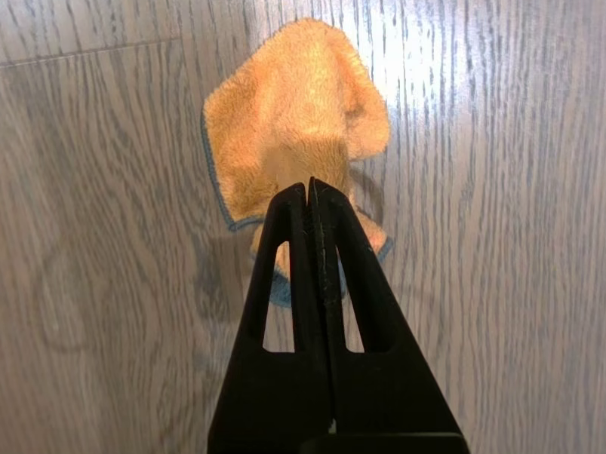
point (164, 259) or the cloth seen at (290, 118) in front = cloth seen at (290, 118)
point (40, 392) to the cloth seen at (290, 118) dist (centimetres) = 27.8
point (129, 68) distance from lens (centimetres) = 27.3
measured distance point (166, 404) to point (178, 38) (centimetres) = 25.9
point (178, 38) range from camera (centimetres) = 26.9
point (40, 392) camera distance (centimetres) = 34.4
